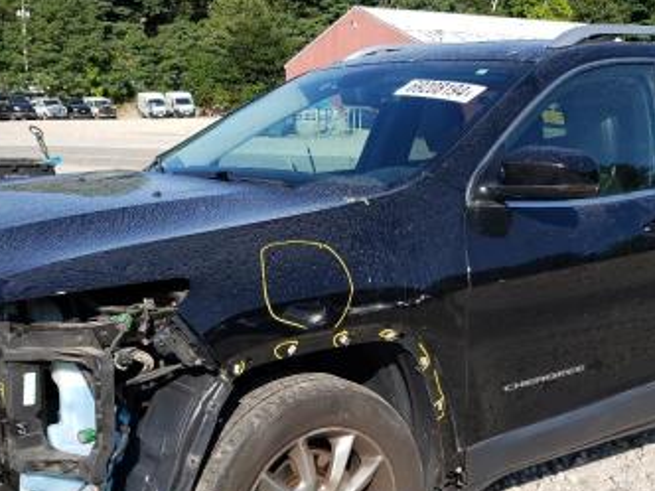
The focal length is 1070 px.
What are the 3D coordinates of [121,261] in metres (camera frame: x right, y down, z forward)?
(-0.58, 0.05, 3.03)

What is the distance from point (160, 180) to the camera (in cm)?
423

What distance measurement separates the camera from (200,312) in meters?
3.06

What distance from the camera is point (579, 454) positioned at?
5371 mm

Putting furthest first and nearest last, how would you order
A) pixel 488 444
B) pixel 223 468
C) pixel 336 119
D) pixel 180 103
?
pixel 180 103 > pixel 336 119 > pixel 488 444 > pixel 223 468

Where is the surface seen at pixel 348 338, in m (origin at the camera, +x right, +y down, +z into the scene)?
(0.07, 0.29, 3.35)

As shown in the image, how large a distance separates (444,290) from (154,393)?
103 centimetres

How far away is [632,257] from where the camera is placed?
4171 mm

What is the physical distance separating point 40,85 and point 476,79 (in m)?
78.4

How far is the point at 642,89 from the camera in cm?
449

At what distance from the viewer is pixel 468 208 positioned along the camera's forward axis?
12.1 ft

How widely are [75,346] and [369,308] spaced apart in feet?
3.12

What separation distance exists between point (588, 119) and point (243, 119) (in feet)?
5.12

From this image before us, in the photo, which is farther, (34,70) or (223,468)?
(34,70)

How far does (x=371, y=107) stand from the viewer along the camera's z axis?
4343mm

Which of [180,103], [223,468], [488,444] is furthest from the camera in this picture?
[180,103]

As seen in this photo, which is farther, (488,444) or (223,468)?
(488,444)

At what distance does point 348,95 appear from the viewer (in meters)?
4.57

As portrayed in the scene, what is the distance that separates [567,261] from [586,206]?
28 centimetres

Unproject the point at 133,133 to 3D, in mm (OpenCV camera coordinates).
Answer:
(-8767, -5043, 48906)

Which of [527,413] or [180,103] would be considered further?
[180,103]

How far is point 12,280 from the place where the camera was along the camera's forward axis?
9.57 feet

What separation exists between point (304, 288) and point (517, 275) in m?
0.90
